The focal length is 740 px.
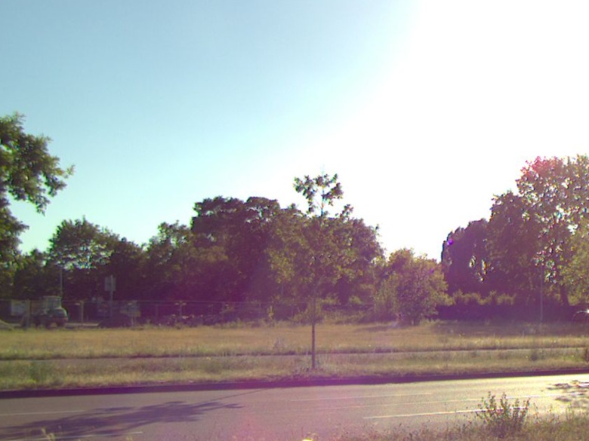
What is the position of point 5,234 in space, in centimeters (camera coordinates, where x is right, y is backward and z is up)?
(-587, -1661, -34)

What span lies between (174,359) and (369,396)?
329 inches

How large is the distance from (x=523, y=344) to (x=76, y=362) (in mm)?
16510

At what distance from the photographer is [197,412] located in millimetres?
11396

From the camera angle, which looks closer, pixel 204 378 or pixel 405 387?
pixel 405 387

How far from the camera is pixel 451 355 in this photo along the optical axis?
74.6 feet

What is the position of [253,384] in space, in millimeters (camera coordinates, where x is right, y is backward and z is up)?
(-856, -16294, -3441)

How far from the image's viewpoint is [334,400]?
42.7ft

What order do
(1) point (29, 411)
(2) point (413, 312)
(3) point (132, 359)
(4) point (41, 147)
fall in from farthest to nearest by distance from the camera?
(2) point (413, 312), (3) point (132, 359), (4) point (41, 147), (1) point (29, 411)

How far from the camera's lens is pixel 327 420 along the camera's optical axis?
33.5 ft

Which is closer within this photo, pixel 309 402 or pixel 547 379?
pixel 309 402

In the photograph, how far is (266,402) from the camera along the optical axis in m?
13.0

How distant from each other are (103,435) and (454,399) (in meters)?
5.89

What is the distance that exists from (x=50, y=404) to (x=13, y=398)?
4.94 feet

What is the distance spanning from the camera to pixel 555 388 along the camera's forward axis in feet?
45.8

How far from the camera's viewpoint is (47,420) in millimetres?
10960

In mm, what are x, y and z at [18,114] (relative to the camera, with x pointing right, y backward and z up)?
(-5200, -15630, 1893)

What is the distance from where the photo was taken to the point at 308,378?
16799 mm

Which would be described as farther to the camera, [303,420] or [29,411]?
[29,411]

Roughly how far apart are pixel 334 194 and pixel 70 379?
7.16 meters

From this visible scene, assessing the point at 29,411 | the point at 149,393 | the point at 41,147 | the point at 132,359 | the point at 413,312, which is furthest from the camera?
the point at 413,312

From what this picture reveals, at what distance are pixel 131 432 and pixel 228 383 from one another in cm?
664

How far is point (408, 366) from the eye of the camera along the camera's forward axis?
711 inches
